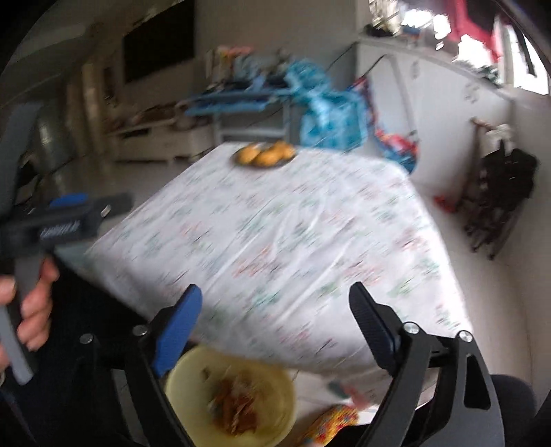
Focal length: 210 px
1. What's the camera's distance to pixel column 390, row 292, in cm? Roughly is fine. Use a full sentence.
Pixel column 390, row 292 appears at a camera distance of 19cm.
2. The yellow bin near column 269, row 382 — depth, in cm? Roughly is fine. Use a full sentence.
From the viewpoint of this photo, the yellow bin near column 269, row 382 is 39cm away.
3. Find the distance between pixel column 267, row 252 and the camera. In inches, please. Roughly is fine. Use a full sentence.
The camera sees pixel column 267, row 252 at a depth of 10in.
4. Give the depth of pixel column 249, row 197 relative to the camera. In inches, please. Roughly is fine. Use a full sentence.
Relative to the camera, pixel column 249, row 197 sits at a depth of 14in.
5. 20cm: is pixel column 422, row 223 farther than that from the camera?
Yes.
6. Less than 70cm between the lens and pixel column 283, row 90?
No.
